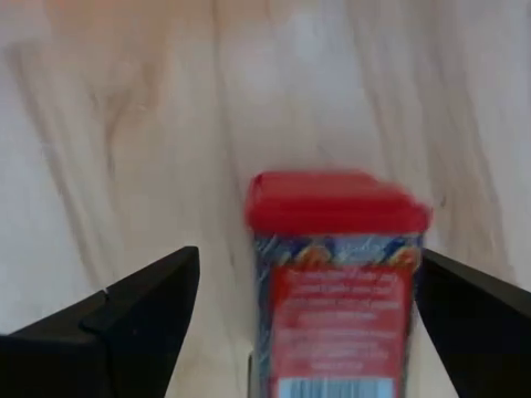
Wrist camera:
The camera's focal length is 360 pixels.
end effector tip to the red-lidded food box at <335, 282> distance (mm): 21
